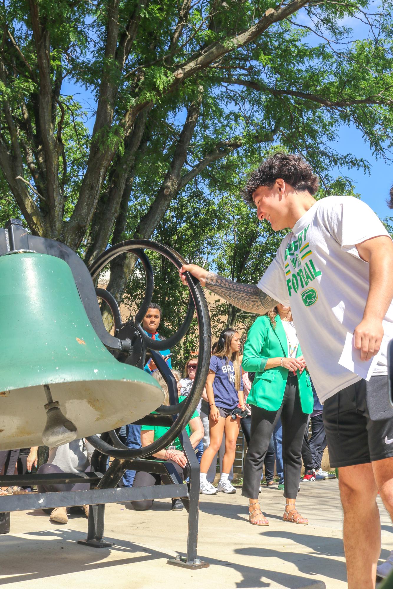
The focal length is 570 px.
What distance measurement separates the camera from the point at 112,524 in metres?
4.22

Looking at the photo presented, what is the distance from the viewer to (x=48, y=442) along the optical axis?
202 centimetres

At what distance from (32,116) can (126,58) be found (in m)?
1.86

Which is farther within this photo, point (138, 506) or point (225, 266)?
point (225, 266)

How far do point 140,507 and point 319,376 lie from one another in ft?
11.0

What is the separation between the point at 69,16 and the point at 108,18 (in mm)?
568

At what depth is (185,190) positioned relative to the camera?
1411cm

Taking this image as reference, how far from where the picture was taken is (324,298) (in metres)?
2.24

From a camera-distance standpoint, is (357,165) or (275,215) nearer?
(275,215)

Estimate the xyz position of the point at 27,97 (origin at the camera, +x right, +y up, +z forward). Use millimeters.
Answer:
(-2498, 2913, 8492)

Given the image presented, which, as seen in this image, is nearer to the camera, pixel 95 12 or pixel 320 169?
pixel 95 12

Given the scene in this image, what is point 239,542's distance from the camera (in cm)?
360

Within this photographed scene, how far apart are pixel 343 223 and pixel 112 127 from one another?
5.98m

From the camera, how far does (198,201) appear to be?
1513 cm

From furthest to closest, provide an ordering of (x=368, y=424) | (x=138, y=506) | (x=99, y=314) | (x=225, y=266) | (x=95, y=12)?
(x=225, y=266), (x=95, y=12), (x=138, y=506), (x=99, y=314), (x=368, y=424)

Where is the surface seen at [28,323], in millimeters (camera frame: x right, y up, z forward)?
(-592, -103, 2020)

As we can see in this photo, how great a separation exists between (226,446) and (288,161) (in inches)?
170

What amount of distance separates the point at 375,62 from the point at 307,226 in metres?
8.52

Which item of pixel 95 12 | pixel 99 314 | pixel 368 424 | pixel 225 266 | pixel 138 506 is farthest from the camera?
pixel 225 266

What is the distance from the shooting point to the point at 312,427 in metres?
8.34

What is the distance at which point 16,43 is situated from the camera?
8.27 metres

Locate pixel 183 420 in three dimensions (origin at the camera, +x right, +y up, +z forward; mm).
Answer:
(-64, -612, 2789)

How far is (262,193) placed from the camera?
8.93ft
